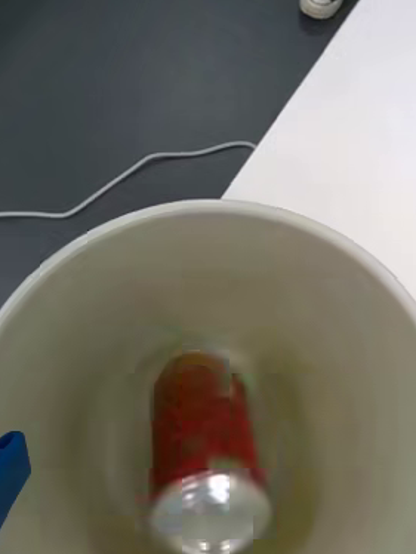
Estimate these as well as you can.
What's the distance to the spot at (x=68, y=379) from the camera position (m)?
0.303 m
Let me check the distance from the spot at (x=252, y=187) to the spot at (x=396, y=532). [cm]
33.7 cm
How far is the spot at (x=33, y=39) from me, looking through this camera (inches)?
57.6 in
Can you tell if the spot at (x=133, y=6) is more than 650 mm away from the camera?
Yes
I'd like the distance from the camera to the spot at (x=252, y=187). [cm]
52.4 cm
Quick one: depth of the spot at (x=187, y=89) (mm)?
1427 mm
